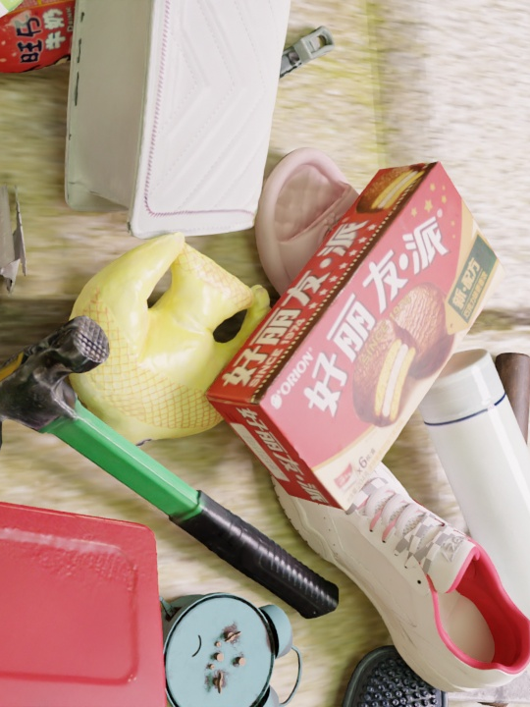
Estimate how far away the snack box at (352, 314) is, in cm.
63.9
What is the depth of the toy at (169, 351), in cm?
61.3
